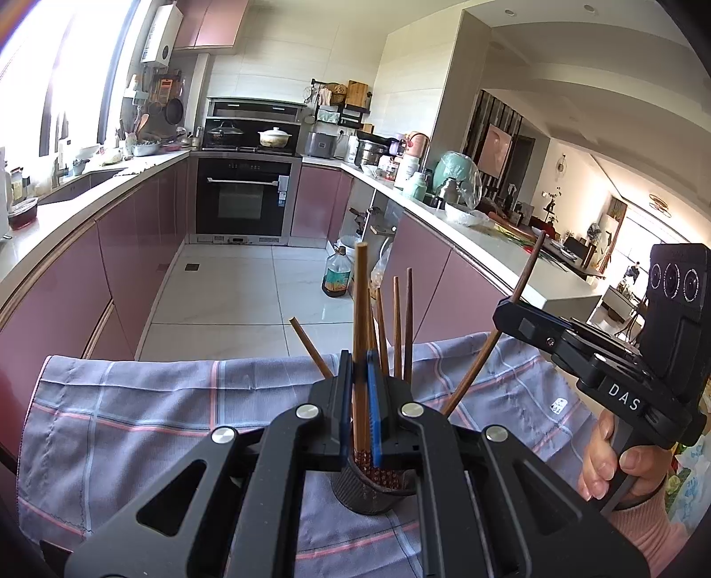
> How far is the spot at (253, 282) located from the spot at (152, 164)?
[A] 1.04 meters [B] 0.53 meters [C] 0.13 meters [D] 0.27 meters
A
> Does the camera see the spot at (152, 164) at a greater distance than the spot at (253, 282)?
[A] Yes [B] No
B
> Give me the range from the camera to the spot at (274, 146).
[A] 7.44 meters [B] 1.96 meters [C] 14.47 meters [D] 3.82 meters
B
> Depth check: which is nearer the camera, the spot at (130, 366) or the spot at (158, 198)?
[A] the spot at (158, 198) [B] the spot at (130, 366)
B
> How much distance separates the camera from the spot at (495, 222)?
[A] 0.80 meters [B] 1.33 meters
B
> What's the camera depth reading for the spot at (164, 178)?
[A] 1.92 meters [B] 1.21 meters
B
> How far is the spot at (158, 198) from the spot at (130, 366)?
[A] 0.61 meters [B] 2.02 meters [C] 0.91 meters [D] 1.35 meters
D
